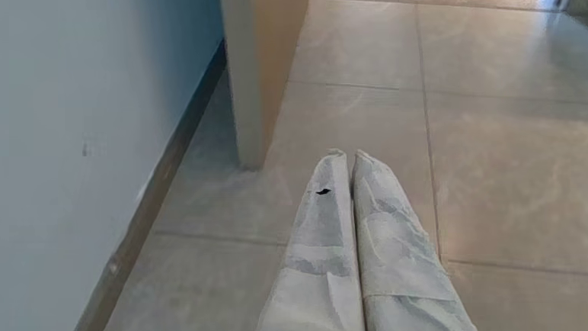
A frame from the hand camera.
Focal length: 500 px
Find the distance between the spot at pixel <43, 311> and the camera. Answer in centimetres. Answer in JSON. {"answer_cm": 69.8}
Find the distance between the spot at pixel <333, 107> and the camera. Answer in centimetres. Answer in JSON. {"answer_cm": 137.8}
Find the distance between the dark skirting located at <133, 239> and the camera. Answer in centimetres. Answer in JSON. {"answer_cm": 95.9}
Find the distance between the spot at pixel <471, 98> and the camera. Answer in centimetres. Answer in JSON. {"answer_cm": 141.8}
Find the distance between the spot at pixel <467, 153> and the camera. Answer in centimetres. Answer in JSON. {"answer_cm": 122.9}
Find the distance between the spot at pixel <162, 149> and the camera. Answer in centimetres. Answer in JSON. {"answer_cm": 111.7}
